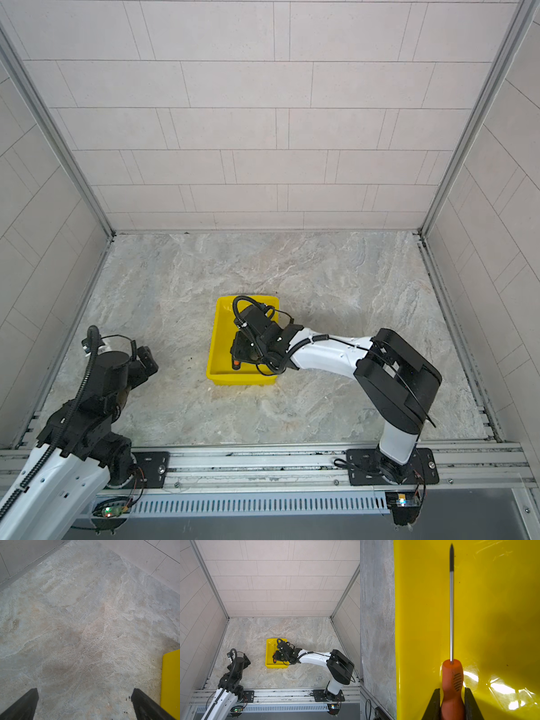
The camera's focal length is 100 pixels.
> Which of the spot at x=503, y=714 or the screwdriver located at x=452, y=678 is the shorter distance from the camera?
The screwdriver located at x=452, y=678
> Camera distance of the spot at x=477, y=693?
5.6 inches
> Give me the range from the camera to the spot at x=397, y=665.
4.8 inches
> Of the spot at x=436, y=654 and the spot at x=525, y=597, which has the smaller depth?
The spot at x=525, y=597
> Looking at this photo, what's the depth of the spot at x=466, y=670?
5.8 inches
> How far into the scene is the spot at x=433, y=699, counting from the camera?
3.0 inches
> Between the screwdriver located at x=452, y=678 and the spot at x=503, y=714, how far is it?
4.2 inches
> what's the real distance the spot at x=433, y=699 to the spot at x=477, y=693
3.7 inches
